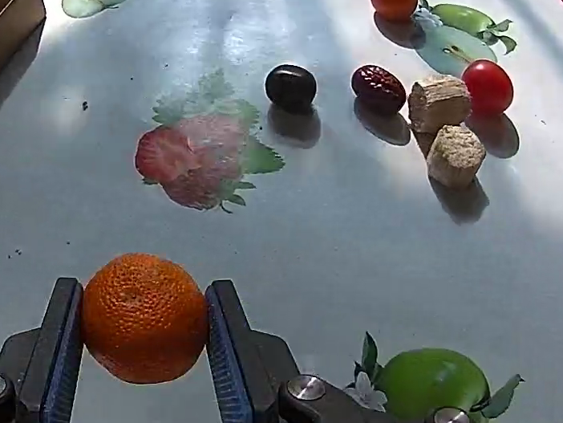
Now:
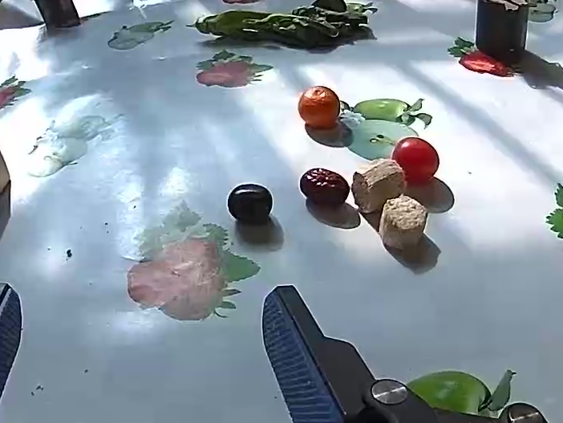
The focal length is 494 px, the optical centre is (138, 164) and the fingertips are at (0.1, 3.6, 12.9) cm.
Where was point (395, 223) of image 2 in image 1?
[447, 156]
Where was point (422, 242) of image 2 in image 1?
[471, 186]
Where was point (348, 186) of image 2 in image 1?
[405, 96]
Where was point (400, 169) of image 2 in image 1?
[467, 94]
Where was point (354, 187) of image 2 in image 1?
[411, 99]
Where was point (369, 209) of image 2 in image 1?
[422, 129]
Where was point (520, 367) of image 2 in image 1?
[532, 376]
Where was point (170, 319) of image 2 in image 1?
[171, 201]
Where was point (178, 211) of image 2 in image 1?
[212, 79]
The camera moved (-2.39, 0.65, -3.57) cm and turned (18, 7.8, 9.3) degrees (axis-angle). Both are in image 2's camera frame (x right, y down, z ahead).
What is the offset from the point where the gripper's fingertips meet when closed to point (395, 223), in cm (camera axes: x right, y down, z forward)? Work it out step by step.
Match in image 1: (447, 156)
Lens distortion: too large to triangulate
Depth ≈ 24.6 cm
Right of the camera ≈ 14.2 cm
Down from the camera ≈ 3.3 cm
From the fingertips = (right, down, depth) - fingertips = (14.2, 3.3, 24.6) - (0.1, 3.6, 12.9) = (14.1, -0.3, 11.7) cm
Between the fingers? no
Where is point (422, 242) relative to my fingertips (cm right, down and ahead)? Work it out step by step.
Match in image 1: (471, 186)
Lens distortion: too large to triangulate
Depth ≈ 24.9 cm
Right of the camera ≈ 16.4 cm
Down from the camera ≈ 4.5 cm
From the fingertips = (right, down, depth) - fingertips = (16.4, 4.5, 24.9) - (0.1, 3.6, 12.9) = (16.3, 0.9, 12.0) cm
Between the fingers? no
